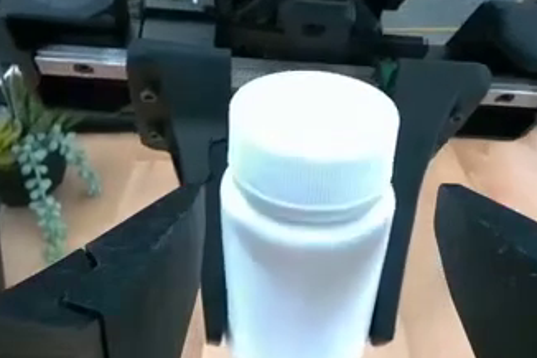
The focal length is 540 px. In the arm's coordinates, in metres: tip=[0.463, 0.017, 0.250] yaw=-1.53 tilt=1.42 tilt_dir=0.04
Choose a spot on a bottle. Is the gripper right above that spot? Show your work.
Bottle: at (305, 190)
Going straight down, the gripper lands at: (306, 209)
Offset right in the image ≈ -0.001 m
Offset up in the image ≈ -0.003 m
Image right, in the arm's axes = (cos(yaw), sin(yaw)) = (cos(-1.53), sin(-1.53)) = (0.041, -0.999)
Image up, in the arm's axes = (-sin(yaw), cos(yaw)) = (0.999, 0.041)
Move = offset right × image right + offset up × image up = -0.001 × (0.041, -0.999) + (-0.003) × (0.999, 0.041) = (-0.003, 0.001) m
Target = tip + move = (0.463, 0.017) + (-0.003, 0.001) = (0.460, 0.018) m
Length of the move = √((-0.003)² + 0.001²) = 0.003 m
Lined up (within 0.02 m)? 0.003 < 0.02, so yes
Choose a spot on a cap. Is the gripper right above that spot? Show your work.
Cap: at (312, 119)
Going straight down, the gripper lands at: (306, 209)
Offset right in the image ≈ 0.001 m
Offset up in the image ≈ 0.008 m
Image right, in the arm's axes = (cos(yaw), sin(yaw)) = (cos(-1.53), sin(-1.53)) = (0.041, -0.999)
Image up, in the arm's axes = (-sin(yaw), cos(yaw)) = (0.999, 0.041)
Move = offset right × image right + offset up × image up = 0.001 × (0.041, -0.999) + 0.008 × (0.999, 0.041) = (0.008, -0.001) m
Target = tip + move = (0.463, 0.017) + (0.008, -0.001) = (0.471, 0.016) m
Length of the move = √(0.008² + (-0.001)²) = 0.008 m
Lined up (within 0.02 m)? 0.008 < 0.02, so yes
